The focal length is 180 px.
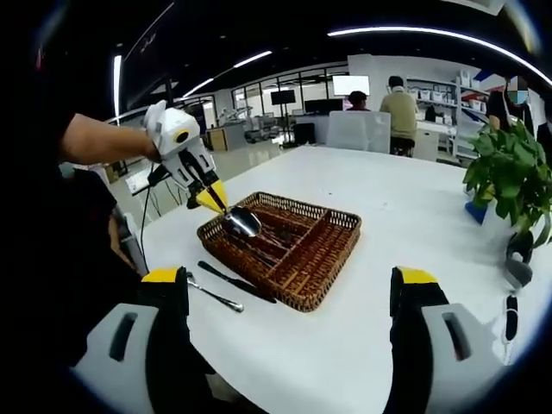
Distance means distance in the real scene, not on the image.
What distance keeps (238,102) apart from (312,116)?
325.6cm

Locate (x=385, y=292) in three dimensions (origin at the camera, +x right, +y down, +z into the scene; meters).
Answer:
(0.185, 0.186, 0.262)

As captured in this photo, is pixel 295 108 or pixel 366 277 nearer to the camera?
pixel 366 277

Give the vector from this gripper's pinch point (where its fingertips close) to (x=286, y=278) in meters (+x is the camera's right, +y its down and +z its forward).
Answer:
(-0.009, 0.115, 0.205)

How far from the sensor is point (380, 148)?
101.6cm

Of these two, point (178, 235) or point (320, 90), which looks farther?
point (320, 90)

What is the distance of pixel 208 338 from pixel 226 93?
705.0 centimetres

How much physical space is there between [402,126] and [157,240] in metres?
2.421

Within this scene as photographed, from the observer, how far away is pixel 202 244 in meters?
0.436

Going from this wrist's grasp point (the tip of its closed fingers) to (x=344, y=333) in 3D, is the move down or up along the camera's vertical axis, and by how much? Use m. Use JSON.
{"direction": "down", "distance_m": 0.168}

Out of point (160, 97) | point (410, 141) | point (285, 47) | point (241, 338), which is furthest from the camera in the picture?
point (160, 97)

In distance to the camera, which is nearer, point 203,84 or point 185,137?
point 185,137

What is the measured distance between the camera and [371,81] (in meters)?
3.951

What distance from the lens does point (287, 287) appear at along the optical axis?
313 mm

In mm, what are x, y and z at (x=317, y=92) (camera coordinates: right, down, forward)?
(1017, -3125, 5094)

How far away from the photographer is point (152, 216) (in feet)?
7.257

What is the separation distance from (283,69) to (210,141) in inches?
131.45

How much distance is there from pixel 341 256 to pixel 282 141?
4890 mm

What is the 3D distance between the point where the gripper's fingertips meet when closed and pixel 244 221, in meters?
0.140

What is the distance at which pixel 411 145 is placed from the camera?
181.3 cm

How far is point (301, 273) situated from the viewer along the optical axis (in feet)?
1.118

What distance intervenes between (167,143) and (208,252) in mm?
312

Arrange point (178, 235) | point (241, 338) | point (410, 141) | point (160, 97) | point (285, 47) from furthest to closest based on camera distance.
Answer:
point (160, 97) > point (285, 47) > point (410, 141) > point (178, 235) > point (241, 338)

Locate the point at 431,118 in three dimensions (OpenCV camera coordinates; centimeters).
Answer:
(373.8, -188.1, 327.7)

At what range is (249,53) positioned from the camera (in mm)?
3721

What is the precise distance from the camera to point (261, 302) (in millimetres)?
292

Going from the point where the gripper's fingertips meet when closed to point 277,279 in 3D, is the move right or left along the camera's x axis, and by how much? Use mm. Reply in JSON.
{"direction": "left", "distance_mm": 27}
